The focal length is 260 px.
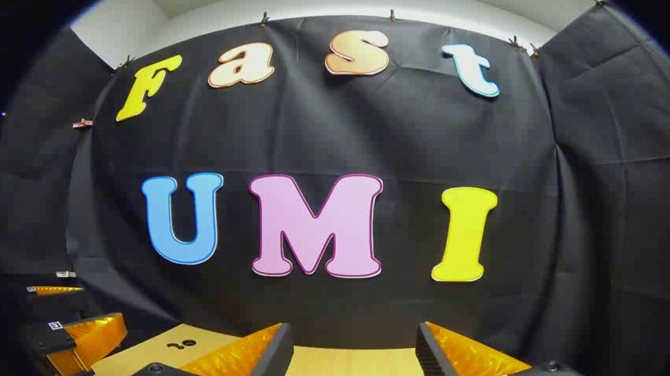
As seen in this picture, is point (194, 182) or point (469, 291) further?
point (194, 182)

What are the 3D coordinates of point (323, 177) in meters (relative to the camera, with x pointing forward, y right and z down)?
(0.591, -0.027, -0.028)

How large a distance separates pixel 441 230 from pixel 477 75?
0.519 m

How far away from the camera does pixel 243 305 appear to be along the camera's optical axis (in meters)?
0.615

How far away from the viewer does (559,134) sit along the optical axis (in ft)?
1.713

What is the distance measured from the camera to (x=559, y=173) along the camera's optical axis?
53.1 centimetres

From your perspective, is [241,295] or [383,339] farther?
[241,295]

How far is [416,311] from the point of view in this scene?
0.550 metres

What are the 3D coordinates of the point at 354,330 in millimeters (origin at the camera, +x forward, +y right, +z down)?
(565, 46, 427)

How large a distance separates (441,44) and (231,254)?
2.974 feet

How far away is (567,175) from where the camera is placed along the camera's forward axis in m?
0.510

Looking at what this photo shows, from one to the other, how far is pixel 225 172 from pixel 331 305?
0.484 meters

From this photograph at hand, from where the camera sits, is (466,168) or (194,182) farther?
(194,182)

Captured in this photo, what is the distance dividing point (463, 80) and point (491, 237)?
494 mm

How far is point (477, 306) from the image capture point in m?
0.538

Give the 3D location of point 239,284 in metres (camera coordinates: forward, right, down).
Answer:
(0.616, -0.271, 0.295)

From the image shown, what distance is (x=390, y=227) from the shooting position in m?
0.570

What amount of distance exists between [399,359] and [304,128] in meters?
0.699

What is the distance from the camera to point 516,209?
0.548 metres

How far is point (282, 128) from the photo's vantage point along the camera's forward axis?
2.008 ft

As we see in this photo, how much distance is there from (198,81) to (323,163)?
0.526 meters
